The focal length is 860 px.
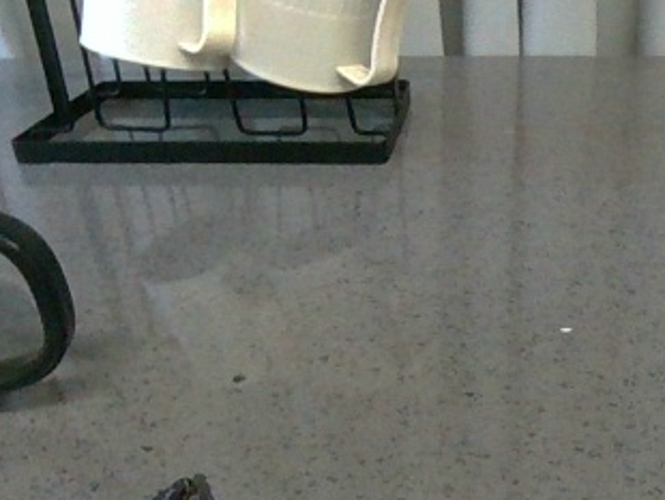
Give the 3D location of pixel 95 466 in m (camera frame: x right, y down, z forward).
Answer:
(-0.075, 0.070, 0.283)

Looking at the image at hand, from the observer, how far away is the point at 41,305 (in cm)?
28.9

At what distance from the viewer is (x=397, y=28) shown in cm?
44.2

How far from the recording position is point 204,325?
356 mm

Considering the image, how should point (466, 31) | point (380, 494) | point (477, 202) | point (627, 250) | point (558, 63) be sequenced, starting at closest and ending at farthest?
point (380, 494) < point (627, 250) < point (477, 202) < point (558, 63) < point (466, 31)

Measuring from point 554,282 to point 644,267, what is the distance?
44mm

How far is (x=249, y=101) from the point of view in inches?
24.19

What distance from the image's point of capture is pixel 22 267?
0.923 ft

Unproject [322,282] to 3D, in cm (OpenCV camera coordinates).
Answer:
(-0.3, 1.4, 38.1)

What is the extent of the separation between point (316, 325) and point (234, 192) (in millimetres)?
156

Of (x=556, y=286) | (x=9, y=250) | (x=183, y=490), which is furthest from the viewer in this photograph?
(x=556, y=286)

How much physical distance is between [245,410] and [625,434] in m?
0.130

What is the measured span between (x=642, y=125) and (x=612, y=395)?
0.300m

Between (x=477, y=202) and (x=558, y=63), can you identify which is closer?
(x=477, y=202)

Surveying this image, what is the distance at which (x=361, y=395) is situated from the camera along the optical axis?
0.990ft

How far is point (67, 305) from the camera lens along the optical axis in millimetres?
293

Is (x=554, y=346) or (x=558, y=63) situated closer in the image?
(x=554, y=346)

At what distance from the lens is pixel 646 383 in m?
0.290

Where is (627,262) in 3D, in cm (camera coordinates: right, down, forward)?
(13.2, 0.5, 37.0)

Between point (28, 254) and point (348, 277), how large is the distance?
0.142 meters

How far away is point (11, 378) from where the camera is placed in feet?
0.988
